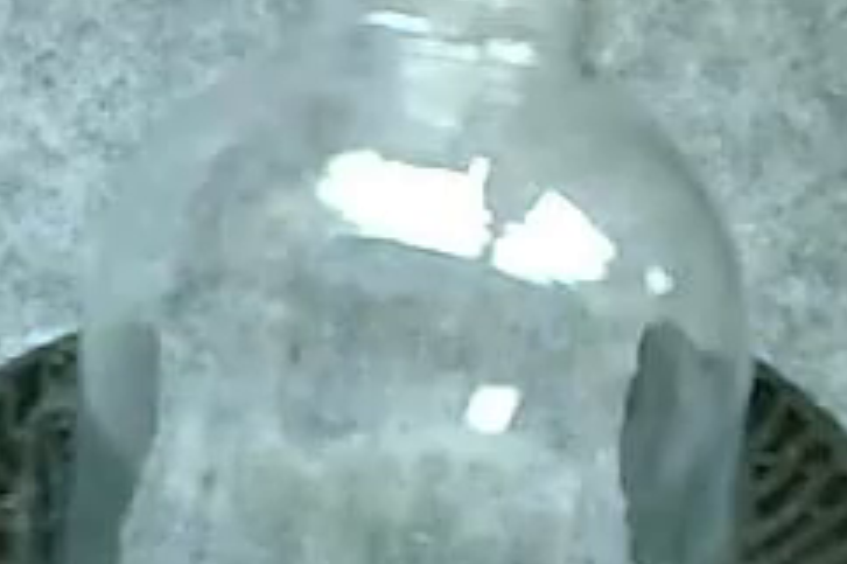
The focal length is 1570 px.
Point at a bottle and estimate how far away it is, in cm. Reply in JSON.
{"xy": [390, 541], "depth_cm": 10.6}
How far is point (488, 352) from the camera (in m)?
0.111
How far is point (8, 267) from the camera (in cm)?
14.3
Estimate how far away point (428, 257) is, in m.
0.112
